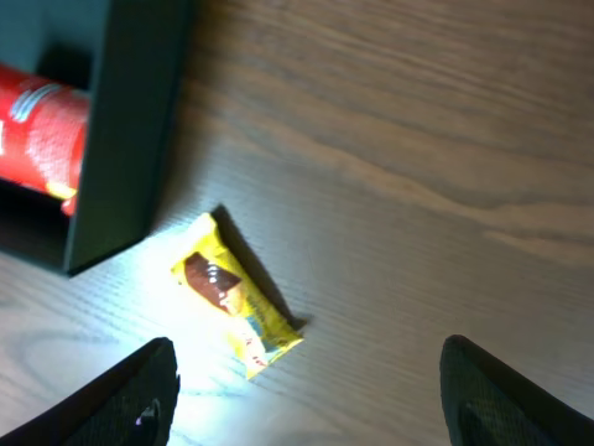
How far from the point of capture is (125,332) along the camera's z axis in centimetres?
31.8

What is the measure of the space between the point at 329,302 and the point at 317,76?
15.3 centimetres

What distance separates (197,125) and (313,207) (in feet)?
0.315

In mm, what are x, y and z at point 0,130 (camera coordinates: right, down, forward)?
(-160, -50, 217)

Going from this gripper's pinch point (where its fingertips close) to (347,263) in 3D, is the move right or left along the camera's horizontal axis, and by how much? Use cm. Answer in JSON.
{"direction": "right", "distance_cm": 3.3}

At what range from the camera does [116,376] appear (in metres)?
0.073

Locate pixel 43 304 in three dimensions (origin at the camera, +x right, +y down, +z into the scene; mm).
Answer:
(-204, 65, 325)

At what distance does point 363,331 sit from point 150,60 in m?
0.221

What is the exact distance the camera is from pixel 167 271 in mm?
300

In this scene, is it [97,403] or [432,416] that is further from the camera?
[432,416]

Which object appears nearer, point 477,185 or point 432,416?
point 477,185

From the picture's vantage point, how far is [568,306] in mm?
258

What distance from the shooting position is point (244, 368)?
0.307m

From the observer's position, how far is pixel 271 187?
0.896ft

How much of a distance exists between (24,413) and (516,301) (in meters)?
0.412

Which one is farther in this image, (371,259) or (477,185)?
(371,259)

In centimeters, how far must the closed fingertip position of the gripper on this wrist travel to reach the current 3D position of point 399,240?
18.6

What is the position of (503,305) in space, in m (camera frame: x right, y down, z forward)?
(0.138, 0.055, 0.264)

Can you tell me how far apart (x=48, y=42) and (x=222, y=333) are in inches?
9.26

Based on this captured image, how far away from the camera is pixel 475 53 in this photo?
0.235 m

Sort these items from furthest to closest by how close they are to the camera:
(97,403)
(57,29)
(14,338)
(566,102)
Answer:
(14,338) > (57,29) > (566,102) > (97,403)

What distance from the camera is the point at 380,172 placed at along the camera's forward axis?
25.9cm

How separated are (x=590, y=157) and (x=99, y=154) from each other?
0.282 m

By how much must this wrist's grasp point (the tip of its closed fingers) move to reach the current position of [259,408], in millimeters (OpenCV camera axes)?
(-30, 110, 218)

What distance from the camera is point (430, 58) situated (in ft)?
0.785

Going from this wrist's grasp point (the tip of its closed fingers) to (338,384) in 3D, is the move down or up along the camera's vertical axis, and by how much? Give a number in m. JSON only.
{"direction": "down", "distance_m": 0.085}

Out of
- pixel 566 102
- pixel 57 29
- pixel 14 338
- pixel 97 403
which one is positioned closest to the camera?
pixel 97 403
